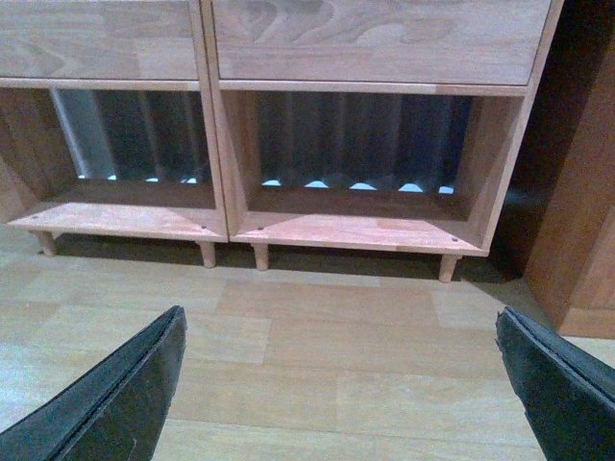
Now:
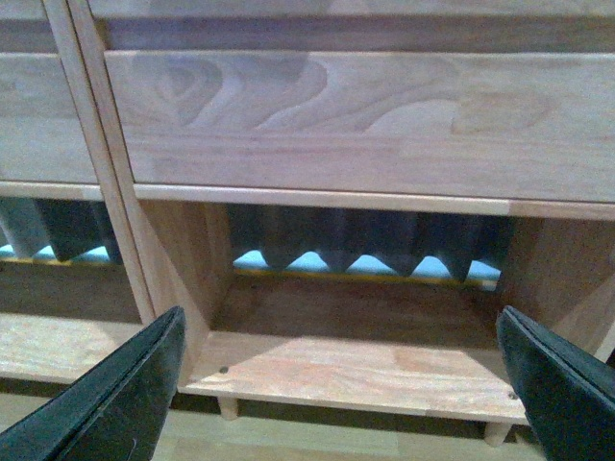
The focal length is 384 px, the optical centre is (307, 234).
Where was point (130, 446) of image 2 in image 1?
on the gripper
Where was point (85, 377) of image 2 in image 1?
on the gripper
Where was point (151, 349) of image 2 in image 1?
on the gripper
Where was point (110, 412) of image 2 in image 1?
on the gripper
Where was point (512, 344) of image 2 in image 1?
on the gripper
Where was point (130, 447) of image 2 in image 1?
on the gripper
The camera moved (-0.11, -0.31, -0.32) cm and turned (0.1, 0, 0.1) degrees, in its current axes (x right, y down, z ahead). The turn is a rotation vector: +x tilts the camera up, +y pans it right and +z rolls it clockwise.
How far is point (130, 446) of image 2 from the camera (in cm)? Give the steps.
Match in image 1: it moves with the camera, so can't triangulate
Depth ≈ 7.6 cm
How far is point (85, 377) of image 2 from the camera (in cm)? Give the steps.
Match in image 1: it moves with the camera, so can't triangulate
Depth ≈ 7.3 cm
